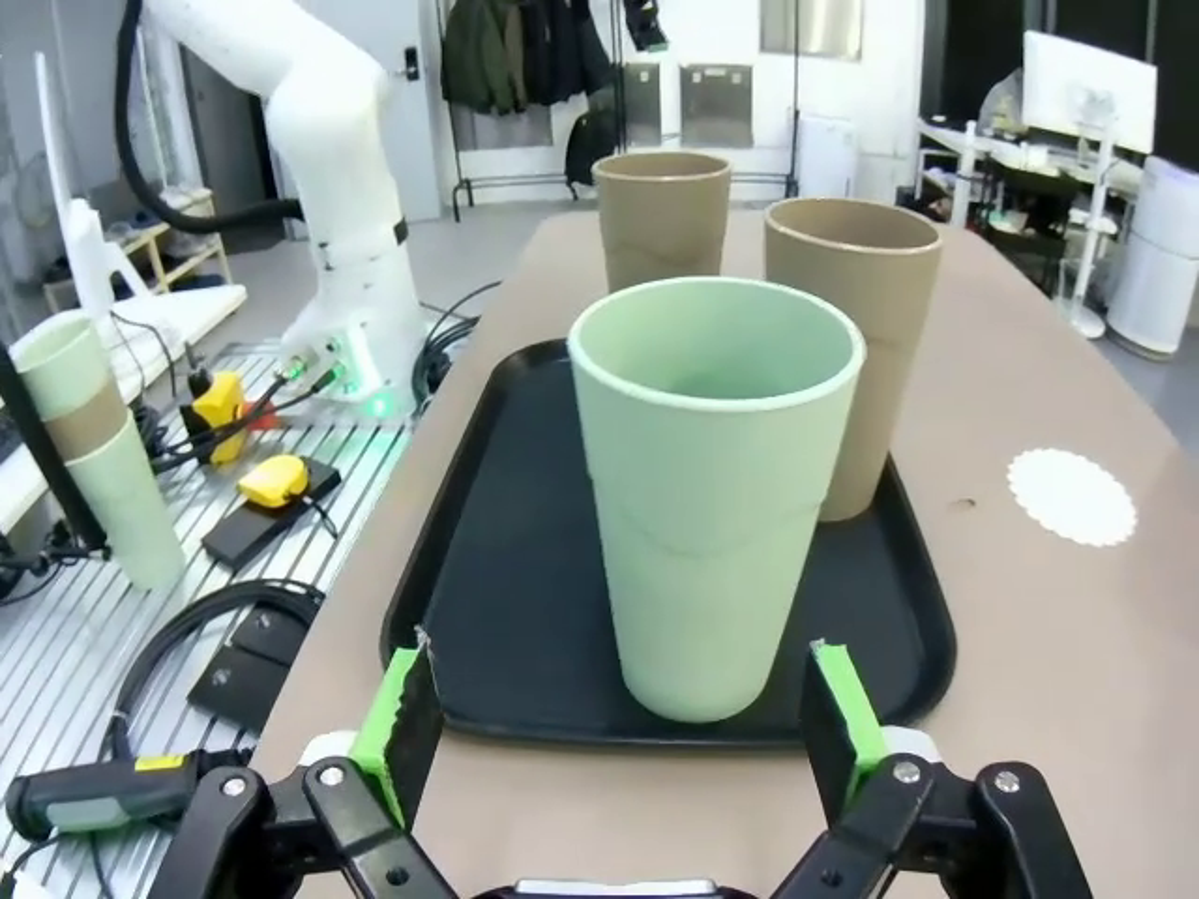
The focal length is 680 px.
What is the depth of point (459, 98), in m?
3.399
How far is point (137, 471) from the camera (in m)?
0.490
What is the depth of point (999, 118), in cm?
271.9
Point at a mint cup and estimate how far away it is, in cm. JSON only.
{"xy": [716, 491], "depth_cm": 18.0}
